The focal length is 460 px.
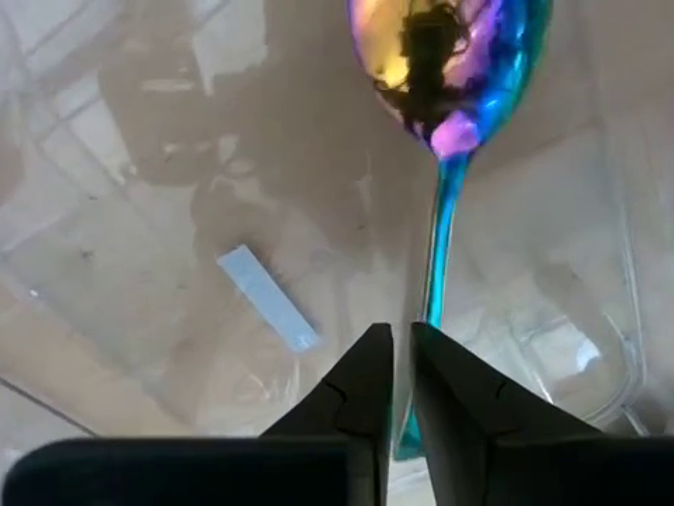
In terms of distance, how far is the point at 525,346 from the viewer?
14.4cm

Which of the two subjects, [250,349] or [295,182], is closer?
[295,182]

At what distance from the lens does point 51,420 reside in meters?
0.152

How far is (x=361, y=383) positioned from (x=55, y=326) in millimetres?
99

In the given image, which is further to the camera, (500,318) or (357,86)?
(500,318)

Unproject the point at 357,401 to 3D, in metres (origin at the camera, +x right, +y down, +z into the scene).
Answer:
(0.003, 0.022, 0.067)

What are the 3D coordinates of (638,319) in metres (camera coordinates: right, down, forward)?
(0.095, 0.021, 0.139)

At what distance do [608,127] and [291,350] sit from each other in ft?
0.338

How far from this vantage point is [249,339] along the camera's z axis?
13.5 centimetres

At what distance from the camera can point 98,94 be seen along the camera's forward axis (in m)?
0.093

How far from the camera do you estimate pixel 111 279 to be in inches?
4.73

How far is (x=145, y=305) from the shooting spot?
126 mm

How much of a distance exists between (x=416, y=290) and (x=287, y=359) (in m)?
0.046

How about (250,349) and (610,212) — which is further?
(250,349)

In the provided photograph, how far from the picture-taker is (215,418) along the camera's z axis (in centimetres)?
15.7

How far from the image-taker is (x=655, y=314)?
0.137m

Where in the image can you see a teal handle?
(443, 167)
